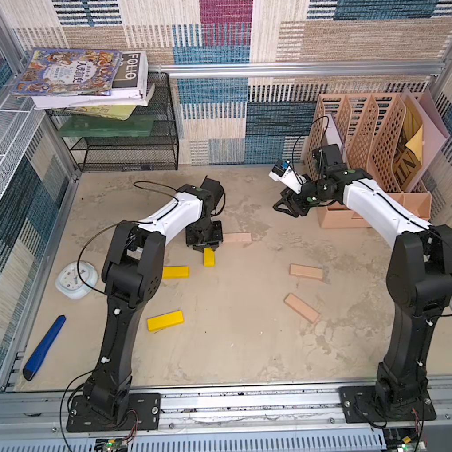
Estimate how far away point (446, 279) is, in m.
0.541
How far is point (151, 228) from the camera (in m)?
0.617
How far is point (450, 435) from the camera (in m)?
0.729
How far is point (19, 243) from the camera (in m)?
0.938
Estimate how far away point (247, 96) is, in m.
1.054
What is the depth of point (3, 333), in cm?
86.8
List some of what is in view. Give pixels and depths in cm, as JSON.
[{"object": "green folder on shelf", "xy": [71, 125], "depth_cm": 101.4}, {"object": "colourful picture book", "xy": [53, 72], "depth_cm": 83.0}, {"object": "yellow black paper in organizer", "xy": [407, 159], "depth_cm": 100.8}, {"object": "black folio book", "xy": [131, 88], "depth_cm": 81.0}, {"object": "black wire shelf rack", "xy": [96, 138], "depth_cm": 116.2}, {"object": "white book in organizer", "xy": [332, 132], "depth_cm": 101.7}]
